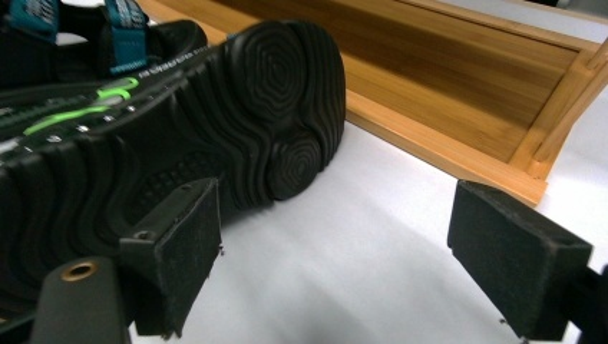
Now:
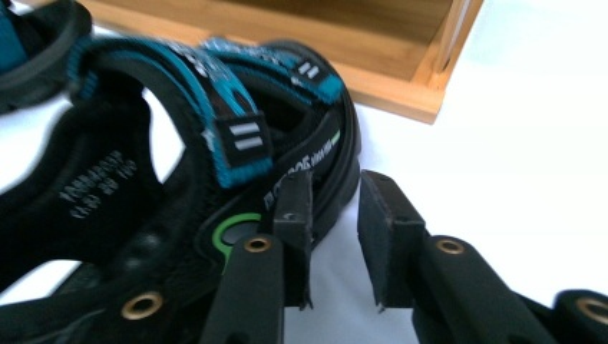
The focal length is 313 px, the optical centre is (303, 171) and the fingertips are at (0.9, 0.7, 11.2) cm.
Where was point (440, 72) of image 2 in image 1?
[542, 161]
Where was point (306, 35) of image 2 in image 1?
[399, 93]
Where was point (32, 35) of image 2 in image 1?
[157, 47]
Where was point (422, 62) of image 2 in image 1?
[521, 145]
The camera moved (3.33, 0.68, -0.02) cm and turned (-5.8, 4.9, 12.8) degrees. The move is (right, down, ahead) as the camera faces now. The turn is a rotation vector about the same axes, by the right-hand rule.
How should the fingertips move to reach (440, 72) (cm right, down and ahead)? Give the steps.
In image 1: (542, 161)
Lens distortion: small
Without the rotation = (542, 161) rotated by (5.8, -4.9, -12.8) degrees = (495, 83)
Shift in x = 495 - 440 = 55 px
Pixels from centre = 495 - 303 = 192 px
Depth = (focal length × move right - pixels from centre × move ahead) / shift = (313 × 3.33 - 192 × (-0.02)) / 55 = (1042.29 - (-3.84)) / 55 = 1046.13 / 55 = 19.0 cm
Right of the camera ≈ 8.4 cm
Down from the camera ≈ -6.1 cm
Offset = (right, down, depth) - fingertips = (8.4, -6.1, 19.0) - (0.9, 0.7, 11.2) = (7.5, -6.8, 7.8) cm
Would closing now pinch that exact spot? no
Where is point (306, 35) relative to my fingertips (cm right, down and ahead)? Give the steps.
In image 1: (399, 93)
Lens distortion: small
Without the rotation = (399, 93) rotated by (5.8, -4.9, -12.8) degrees = (350, 44)
Shift in x = 350 - 306 = 44 px
Pixels from centre = 350 - 303 = 47 px
Depth = (focal length × move right - pixels from centre × move ahead) / shift = (313 × 3.33 - 47 × (-0.02)) / 44 = (1042.29 - (-0.94)) / 44 = 1043.23 / 44 = 23.7 cm
Right of the camera = (x - centre x) × depth / focal length = (306 - 303) × 23.7 / 313 = 0.2 cm
Down from the camera = (y - centre y) × depth / focal length = (35 - 171) × 23.7 / 313 = -10.3 cm
Offset = (right, down, depth) - fingertips = (0.2, -10.3, 23.7) - (0.9, 0.7, 11.2) = (-0.7, -11.0, 12.5) cm
Would closing now pinch that exact spot? no
